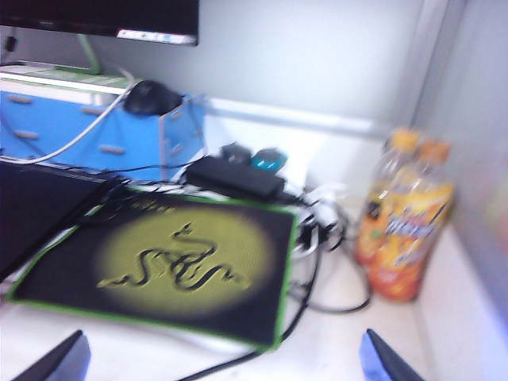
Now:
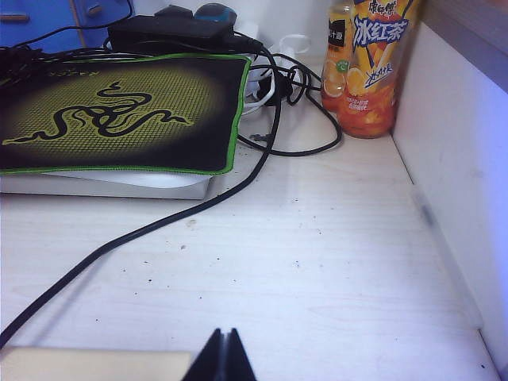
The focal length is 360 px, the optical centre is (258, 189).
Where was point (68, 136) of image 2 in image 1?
[150, 284]
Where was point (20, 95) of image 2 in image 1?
[111, 228]
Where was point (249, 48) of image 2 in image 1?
[297, 202]
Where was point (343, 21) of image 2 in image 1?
[379, 205]
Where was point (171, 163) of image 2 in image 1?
[231, 331]
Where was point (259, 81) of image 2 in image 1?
[302, 228]
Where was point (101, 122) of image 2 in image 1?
[176, 272]
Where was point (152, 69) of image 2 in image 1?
[217, 214]
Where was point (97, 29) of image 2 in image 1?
[176, 166]
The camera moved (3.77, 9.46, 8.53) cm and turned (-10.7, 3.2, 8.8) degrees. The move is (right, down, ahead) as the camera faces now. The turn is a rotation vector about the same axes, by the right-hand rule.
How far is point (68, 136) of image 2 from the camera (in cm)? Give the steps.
Match in image 1: (150, 284)
Lens distortion: small
Corrected for the turn = (150, 284) rotated by (10.7, -3.2, -8.8) degrees = (143, 232)
Disparity in y = 232 - 136 = 96 px
Pixels from centre = 232 - 189 = 43 px
Depth = (focal length · move down - pixels from centre · move ahead) / disparity = (360 · 9.46 - 43 · 8.53) / 96 = (3405.6 - 366.79) / 96 = 3038.81 / 96 = 31.7 cm
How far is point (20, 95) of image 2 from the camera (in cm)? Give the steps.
Match in image 1: (111, 228)
Lens distortion: small
Corrected for the turn = (111, 228) rotated by (10.7, -3.2, -8.8) degrees = (91, 185)
Disparity in y = 185 - 95 = 90 px
Pixels from centre = 185 - 189 = -4 px
Depth = (focal length · move down - pixels from centre · move ahead) / disparity = (360 · 9.46 - (-4) · 8.53) / 90 = (3405.6 - (-34.12)) / 90 = 3439.72 / 90 = 38.2 cm
